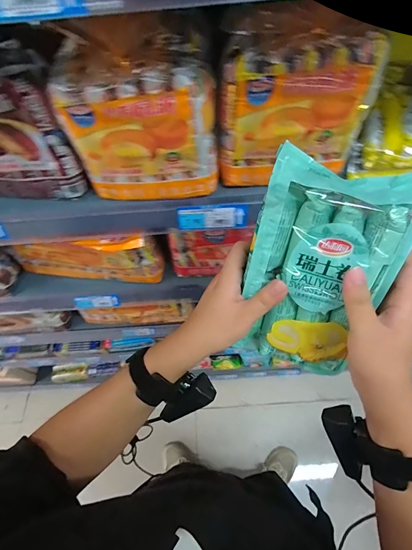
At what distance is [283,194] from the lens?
27.0 centimetres

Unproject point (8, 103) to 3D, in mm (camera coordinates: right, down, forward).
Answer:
(-214, -185, 333)

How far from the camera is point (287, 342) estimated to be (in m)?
0.339

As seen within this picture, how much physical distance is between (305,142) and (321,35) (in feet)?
0.351

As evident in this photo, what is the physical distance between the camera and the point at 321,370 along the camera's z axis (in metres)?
0.353

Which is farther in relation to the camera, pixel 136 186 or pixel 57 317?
pixel 57 317

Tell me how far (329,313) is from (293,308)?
38 mm

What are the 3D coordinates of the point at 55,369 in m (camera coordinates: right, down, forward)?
(-0.657, 0.415, 1.352)

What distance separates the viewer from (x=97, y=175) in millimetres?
410

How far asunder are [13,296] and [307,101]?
0.711 meters

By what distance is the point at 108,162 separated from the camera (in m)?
0.382

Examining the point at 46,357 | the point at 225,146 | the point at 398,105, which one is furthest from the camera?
the point at 46,357

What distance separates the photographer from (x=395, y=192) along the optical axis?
26.5 centimetres

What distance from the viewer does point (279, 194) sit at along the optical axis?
0.890 feet

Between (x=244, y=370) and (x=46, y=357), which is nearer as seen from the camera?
(x=46, y=357)

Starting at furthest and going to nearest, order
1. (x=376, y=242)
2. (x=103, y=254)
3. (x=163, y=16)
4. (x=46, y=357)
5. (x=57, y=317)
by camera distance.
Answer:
(x=46, y=357), (x=57, y=317), (x=103, y=254), (x=163, y=16), (x=376, y=242)

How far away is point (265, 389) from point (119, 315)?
884 millimetres

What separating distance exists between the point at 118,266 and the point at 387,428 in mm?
498

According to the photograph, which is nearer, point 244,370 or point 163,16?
point 163,16

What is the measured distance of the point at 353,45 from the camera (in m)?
0.303

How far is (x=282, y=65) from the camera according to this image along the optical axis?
0.300 meters

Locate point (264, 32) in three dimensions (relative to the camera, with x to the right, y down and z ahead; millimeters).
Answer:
(57, -238, 303)

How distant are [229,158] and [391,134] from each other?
234mm
